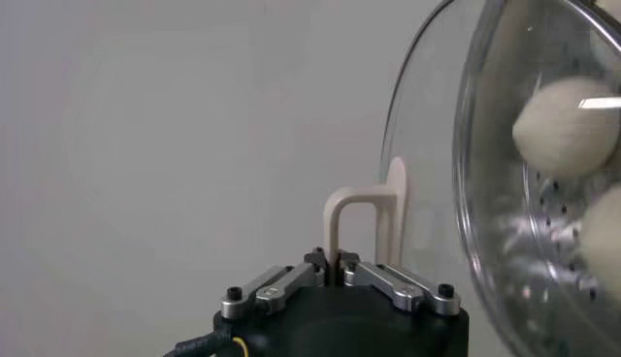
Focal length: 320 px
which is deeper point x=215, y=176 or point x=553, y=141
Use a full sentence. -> Out of point x=215, y=176 and point x=553, y=141, the one further from the camera is point x=215, y=176.
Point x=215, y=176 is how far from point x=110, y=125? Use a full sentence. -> Between point x=110, y=125 and point x=215, y=176, the distance is 20.4cm.
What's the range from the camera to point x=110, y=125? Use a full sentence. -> Relative to the camera, point x=110, y=125 sits at a depth of 54.7cm.
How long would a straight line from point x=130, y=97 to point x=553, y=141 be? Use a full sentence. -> In the real scene, point x=130, y=97 and point x=553, y=141 are separated by 58.2cm, point to point.
